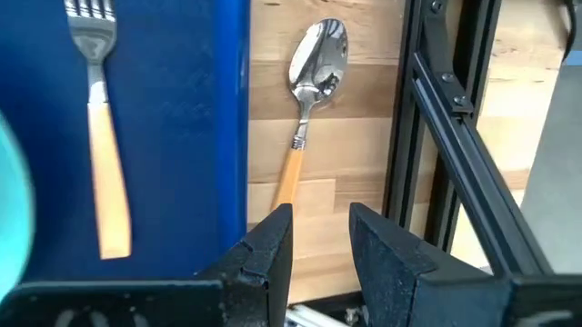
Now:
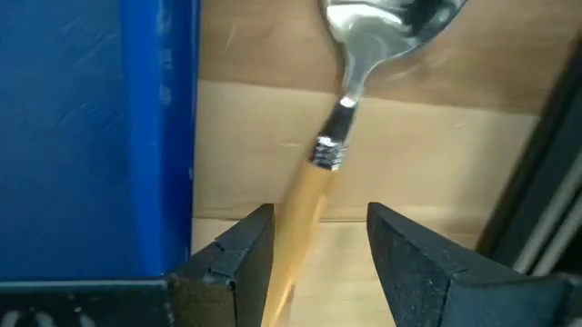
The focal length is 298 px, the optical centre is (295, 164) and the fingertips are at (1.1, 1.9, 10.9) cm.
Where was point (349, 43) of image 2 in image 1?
[301, 99]
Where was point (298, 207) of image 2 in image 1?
[288, 172]
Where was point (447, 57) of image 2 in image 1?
[342, 98]
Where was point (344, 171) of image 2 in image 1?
[307, 151]
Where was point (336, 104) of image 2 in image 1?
[298, 122]
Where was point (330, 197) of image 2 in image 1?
[302, 165]
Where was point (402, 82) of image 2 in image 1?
[325, 110]
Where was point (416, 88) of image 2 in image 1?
[331, 112]
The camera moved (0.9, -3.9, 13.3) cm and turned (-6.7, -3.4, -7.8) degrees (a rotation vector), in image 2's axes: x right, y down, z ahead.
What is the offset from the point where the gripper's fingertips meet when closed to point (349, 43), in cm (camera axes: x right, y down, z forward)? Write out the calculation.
Match in image 1: (301, 99)
Lens distortion: small
Without the rotation = (301, 99) rotated by (6.7, 3.4, 7.8) degrees = (331, 64)
Disparity in y = 64 - 43 = 21 px
Pixels from centre = 64 - 164 = -100 px
Depth = (focal length · move down - pixels from centre · move ahead) / disparity = (298 · (-3.9) - (-100) · 13.3) / 21 = (-1162.2 - (-1330)) / 21 = 167.8 / 21 = 8.0 cm
Right of the camera = (x - centre x) · depth / focal length = (349 - 295) · 8.0 / 298 = 1.4 cm
Down from the camera = (y - centre y) · depth / focal length = (43 - 164) · 8.0 / 298 = -3.2 cm
From the fingertips = (right, down, depth) - fingertips = (1.4, -3.2, 8.0) - (1.1, 1.9, 10.9) = (0.3, -5.1, -2.9) cm
If I closed now, would that point be between the fingertips? no
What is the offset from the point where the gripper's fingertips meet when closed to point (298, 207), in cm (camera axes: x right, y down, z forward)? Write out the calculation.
Match in image 1: (288, 172)
Lens distortion: small
Without the rotation = (288, 172) rotated by (6.7, 3.4, 7.8) degrees = (307, 137)
Disparity in y = 137 - 207 = -70 px
Pixels from centre = 137 - 164 = -27 px
Depth = (focal length · move down - pixels from centre · move ahead) / disparity = (298 · (-3.9) - (-27) · 13.3) / (-70) = (-1162.2 - (-359.1)) / (-70) = -803.1 / (-70) = 11.5 cm
Right of the camera = (x - centre x) · depth / focal length = (298 - 295) · 11.5 / 298 = 0.1 cm
Down from the camera = (y - centre y) · depth / focal length = (207 - 164) · 11.5 / 298 = 1.7 cm
From the fingertips = (right, down, depth) - fingertips = (0.1, 1.7, 11.5) - (1.1, 1.9, 10.9) = (-1.0, -0.2, 0.6) cm
If I closed now, would that point be between the fingertips? maybe
